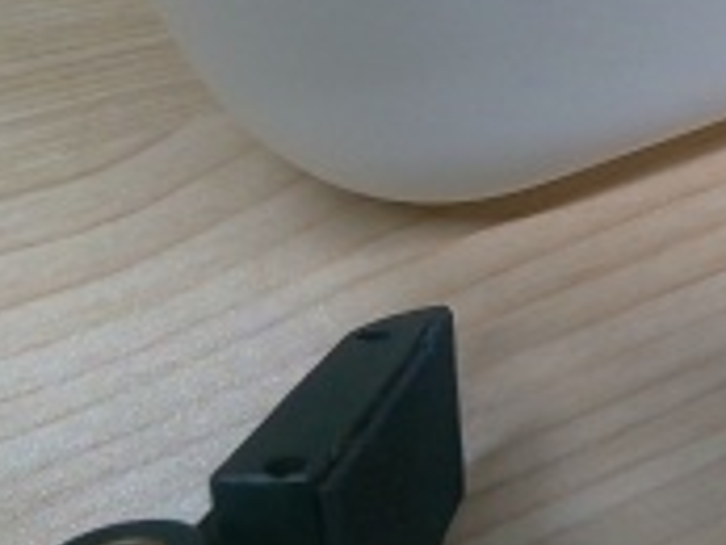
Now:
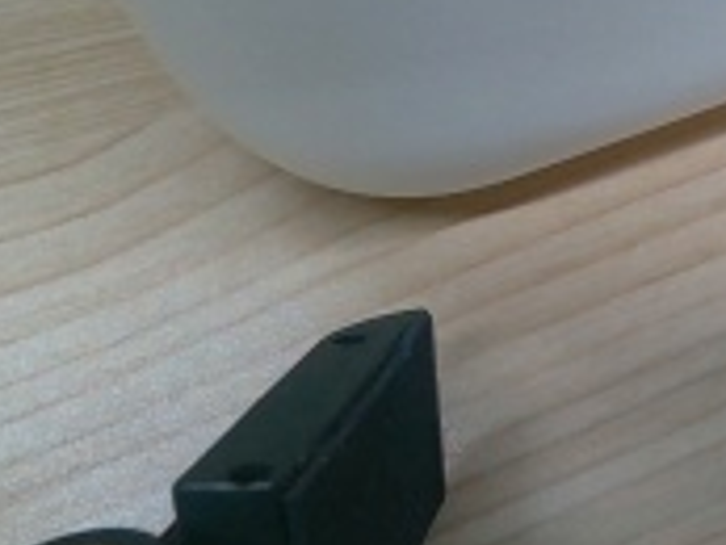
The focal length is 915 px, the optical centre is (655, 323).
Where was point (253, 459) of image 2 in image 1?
[287, 452]
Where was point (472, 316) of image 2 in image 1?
[497, 322]
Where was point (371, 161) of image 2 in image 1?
[401, 167]
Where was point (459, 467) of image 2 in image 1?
[484, 472]
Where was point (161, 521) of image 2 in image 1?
[197, 514]
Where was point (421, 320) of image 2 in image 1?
[443, 317]
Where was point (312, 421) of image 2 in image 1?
[350, 426]
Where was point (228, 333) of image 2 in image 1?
[257, 337]
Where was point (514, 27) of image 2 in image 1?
[546, 34]
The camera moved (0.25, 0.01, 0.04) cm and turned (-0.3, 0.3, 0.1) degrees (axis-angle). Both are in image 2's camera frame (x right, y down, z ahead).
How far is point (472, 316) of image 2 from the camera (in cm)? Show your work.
In image 1: (497, 322)
Lens distortion: small
With the camera's turn undone = (497, 322) rotated by (0.3, -0.3, -0.1) degrees = (492, 317)
Disparity in x = 492 - 472 = 20 px
Pixels from centre = 492 - 655 = -163 px
Depth = (focal length × move right - pixels from centre × move ahead) / disparity = (915 × 0.25 - (-163) × 0.04) / 20 = (228.75 - (-6.52)) / 20 = 235.27 / 20 = 11.8 cm
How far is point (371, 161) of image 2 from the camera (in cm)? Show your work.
In image 1: (401, 167)
Lens distortion: small
With the camera's turn undone = (401, 167) rotated by (0.3, -0.3, -0.1) degrees = (395, 162)
Disparity in x = 395 - 371 = 24 px
Pixels from centre = 395 - 655 = -260 px
Depth = (focal length × move right - pixels from centre × move ahead) / disparity = (915 × 0.25 - (-260) × 0.04) / 24 = (228.75 - (-10.4)) / 24 = 239.15 / 24 = 10.0 cm
